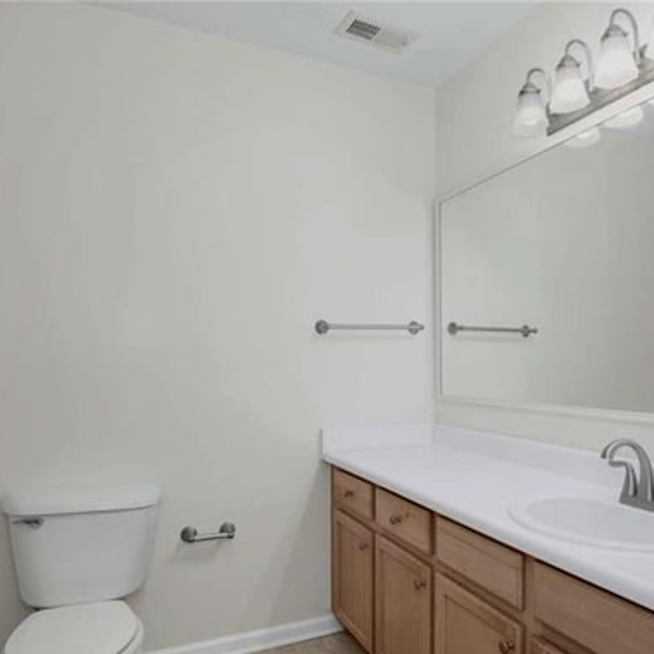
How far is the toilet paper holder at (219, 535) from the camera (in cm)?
207.2
